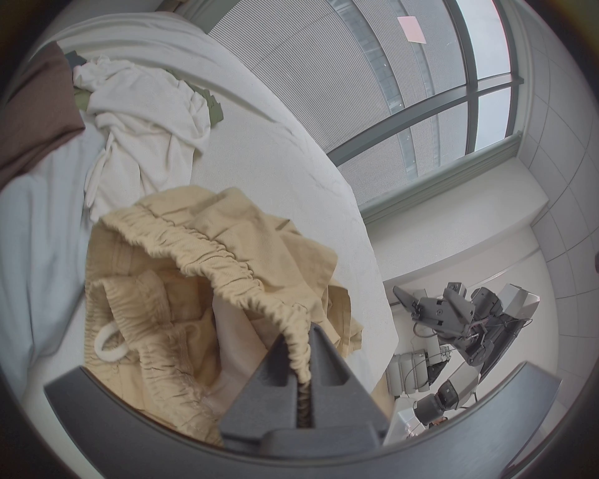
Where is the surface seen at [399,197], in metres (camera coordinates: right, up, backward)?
(1.137, 0.473, -1.621)

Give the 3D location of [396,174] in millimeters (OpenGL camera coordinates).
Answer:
(1045, 700, -1505)

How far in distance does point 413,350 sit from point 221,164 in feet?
9.782

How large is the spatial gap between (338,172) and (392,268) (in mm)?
1308

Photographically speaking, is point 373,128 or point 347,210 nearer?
point 347,210

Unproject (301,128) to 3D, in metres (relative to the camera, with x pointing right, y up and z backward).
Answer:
(0.015, 0.687, -0.885)

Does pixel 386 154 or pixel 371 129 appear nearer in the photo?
pixel 371 129

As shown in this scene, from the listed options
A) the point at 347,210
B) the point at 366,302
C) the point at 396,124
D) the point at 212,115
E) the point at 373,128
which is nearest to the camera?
the point at 212,115

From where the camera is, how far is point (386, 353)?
1.953 ft

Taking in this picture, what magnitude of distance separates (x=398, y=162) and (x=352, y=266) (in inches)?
56.32

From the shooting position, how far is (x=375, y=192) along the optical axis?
172.3cm

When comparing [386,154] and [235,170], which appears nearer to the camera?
[235,170]

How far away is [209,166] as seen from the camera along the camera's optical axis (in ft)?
0.712

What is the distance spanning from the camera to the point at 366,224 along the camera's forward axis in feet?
6.513

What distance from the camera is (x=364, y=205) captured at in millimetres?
1774

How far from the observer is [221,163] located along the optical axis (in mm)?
240

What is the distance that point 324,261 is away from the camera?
20.3cm

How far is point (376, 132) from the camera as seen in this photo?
3.708 feet

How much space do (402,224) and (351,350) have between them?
1961 mm

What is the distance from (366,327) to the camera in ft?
1.563

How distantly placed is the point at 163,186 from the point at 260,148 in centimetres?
29.5

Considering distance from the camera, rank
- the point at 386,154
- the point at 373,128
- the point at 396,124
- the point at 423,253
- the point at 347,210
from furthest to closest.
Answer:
the point at 423,253 → the point at 386,154 → the point at 373,128 → the point at 396,124 → the point at 347,210

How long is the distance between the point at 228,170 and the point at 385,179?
5.801 ft
